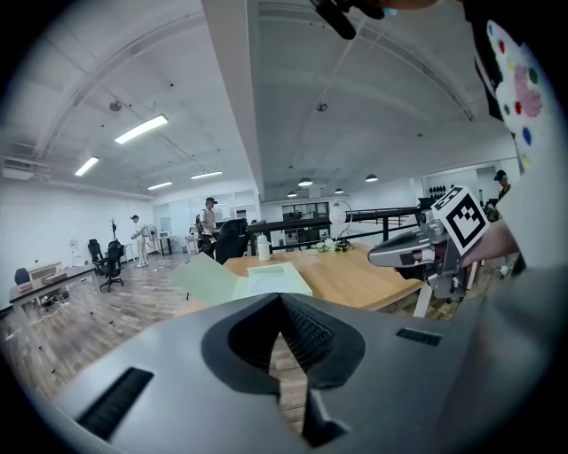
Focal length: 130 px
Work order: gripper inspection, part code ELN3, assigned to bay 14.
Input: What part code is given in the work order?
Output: The part code given is ELN3.
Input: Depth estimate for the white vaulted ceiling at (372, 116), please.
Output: 2.55 m.
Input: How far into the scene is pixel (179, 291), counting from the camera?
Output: 1.88 m.
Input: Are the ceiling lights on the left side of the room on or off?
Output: On
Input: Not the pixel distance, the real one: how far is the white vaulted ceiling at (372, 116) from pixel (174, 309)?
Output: 5.79 m.
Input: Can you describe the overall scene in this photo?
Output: A wide fisheye view shows a large, bright room with white walls, a pale ceiling and a wood-look floor. A gripper with dark jaws fills the foreground, with a wooden table beyond it and another gripper device bearing a black-and-white marker on the right. A few people and some office chairs can be seen in the background.
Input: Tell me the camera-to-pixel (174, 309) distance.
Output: 1.36 m.
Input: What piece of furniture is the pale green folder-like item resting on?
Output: The pale green folder-like item is resting on the wooden table.
